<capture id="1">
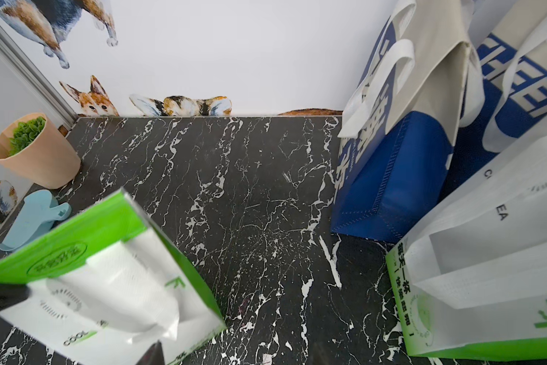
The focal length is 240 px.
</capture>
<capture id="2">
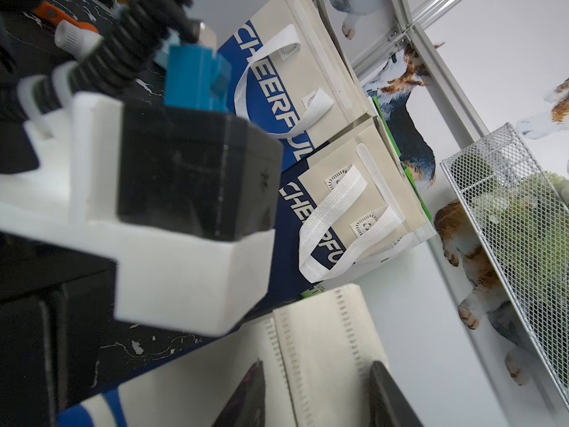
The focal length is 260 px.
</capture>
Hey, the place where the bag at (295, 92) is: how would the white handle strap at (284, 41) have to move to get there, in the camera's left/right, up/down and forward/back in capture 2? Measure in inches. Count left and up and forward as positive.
-0.5, -2.0, 0.7

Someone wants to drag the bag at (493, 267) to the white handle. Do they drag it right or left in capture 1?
left

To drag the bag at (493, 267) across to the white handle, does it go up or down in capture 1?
up

